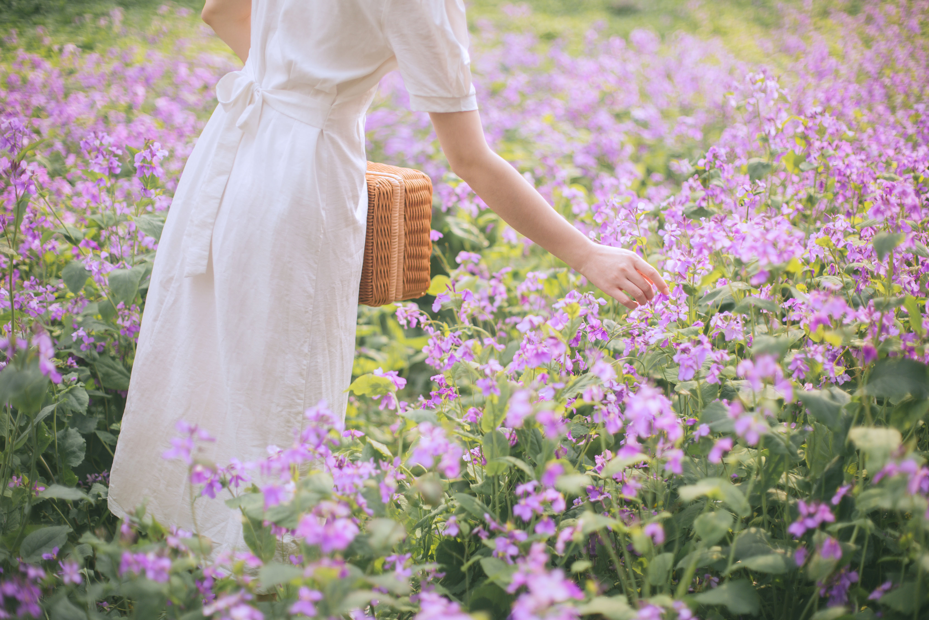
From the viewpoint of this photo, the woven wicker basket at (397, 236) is 1.43 meters away.
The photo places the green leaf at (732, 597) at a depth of 0.99 meters.
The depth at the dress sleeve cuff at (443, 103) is 1.20 meters.
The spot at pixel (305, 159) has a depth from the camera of 1.23 meters.
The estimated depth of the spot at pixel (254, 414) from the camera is 1.28 meters.
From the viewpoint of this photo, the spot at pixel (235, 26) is 1.49 meters away.
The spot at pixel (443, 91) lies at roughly 1.19 meters from the camera.
